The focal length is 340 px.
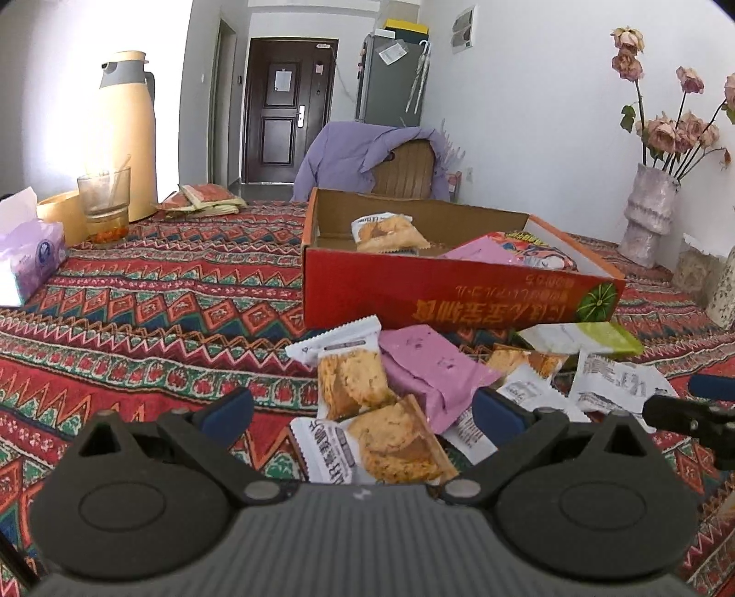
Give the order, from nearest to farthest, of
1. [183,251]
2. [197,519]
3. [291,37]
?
1. [197,519]
2. [183,251]
3. [291,37]

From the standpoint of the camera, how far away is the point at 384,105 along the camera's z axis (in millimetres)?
2667

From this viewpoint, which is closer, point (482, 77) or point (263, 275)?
point (263, 275)

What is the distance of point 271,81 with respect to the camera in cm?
375.6

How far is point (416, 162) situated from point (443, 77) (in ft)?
5.414

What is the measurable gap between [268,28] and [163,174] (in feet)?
9.300

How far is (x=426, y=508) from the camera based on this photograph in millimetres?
54

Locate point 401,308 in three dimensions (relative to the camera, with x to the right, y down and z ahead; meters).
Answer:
(0.030, 0.002, 0.271)

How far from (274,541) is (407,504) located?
2.5 centimetres

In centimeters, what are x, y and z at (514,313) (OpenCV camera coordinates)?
(13.4, 0.7, 28.6)

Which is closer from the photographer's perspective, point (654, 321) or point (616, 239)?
point (654, 321)

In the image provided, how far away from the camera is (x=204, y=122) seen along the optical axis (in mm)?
2671

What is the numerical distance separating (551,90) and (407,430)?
1511 mm

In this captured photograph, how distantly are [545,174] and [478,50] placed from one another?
3.592 feet

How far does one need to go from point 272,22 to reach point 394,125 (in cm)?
262.1

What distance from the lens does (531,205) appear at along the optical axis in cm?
131.0

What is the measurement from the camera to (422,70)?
248.0 cm

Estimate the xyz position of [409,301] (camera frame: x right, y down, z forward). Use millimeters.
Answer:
(36, -3, 268)

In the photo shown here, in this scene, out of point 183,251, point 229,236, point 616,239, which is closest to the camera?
point 183,251

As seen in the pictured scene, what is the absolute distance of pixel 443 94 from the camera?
2.198m

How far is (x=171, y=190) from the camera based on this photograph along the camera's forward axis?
2.318 metres

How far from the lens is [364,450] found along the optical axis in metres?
0.146

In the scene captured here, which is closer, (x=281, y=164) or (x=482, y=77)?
(x=482, y=77)
